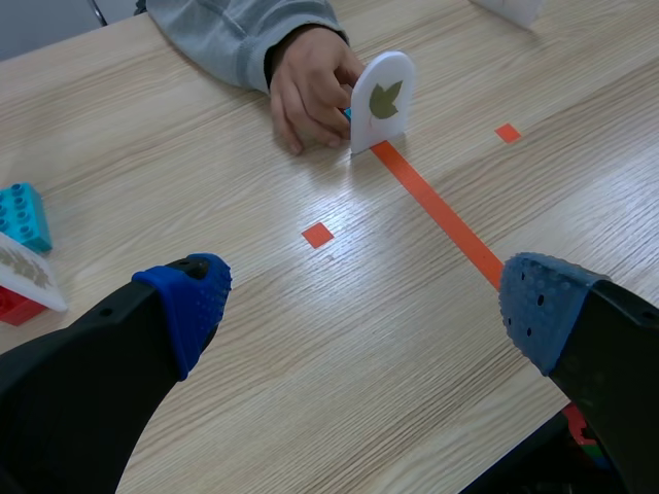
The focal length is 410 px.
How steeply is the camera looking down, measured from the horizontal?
62 deg.
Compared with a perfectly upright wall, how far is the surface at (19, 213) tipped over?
76 deg.
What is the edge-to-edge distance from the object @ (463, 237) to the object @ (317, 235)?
0.082 m.
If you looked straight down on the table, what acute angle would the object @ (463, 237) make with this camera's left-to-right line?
58 deg.
